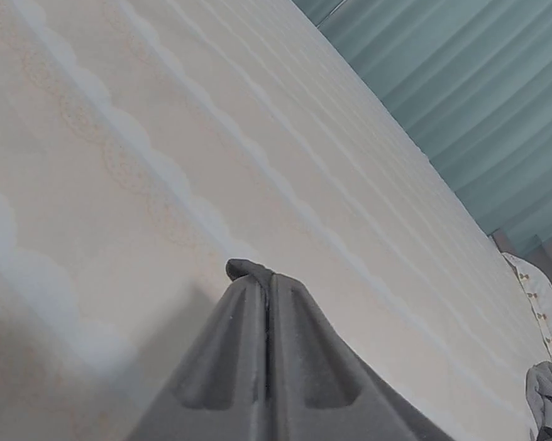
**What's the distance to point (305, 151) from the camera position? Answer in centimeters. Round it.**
approximately 29 centimetres

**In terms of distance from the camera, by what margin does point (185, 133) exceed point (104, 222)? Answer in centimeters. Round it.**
approximately 6 centimetres

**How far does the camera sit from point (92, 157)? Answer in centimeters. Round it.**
approximately 12 centimetres

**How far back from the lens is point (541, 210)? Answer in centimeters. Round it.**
approximately 141 centimetres

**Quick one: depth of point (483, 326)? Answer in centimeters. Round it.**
approximately 45 centimetres

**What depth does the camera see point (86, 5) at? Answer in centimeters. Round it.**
approximately 15 centimetres

